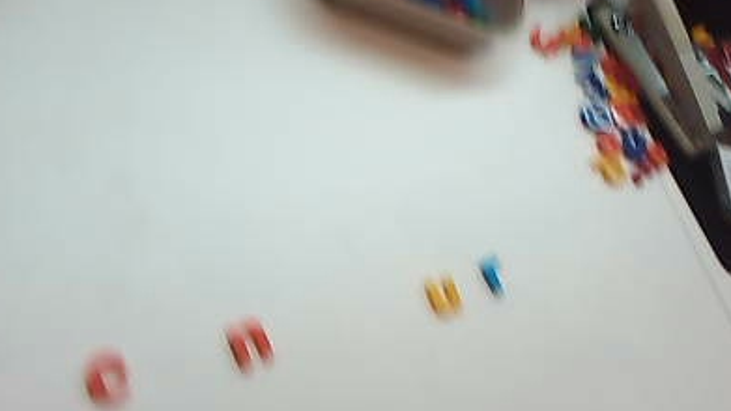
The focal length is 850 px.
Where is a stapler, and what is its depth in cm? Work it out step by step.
Pixel: (645, 36)
Opposite edges: (628, 2), (696, 154)
Apparent size = √((696 - 628)² + (154 - 2)²) = 167 px
Real size ≈ 15.8 cm
Depth = focal length · real size / apparent size = 850 · 15.8 / 167 = 80.4 cm
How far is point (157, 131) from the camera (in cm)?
55.7
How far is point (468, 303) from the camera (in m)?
0.601
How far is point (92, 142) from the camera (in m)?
0.534
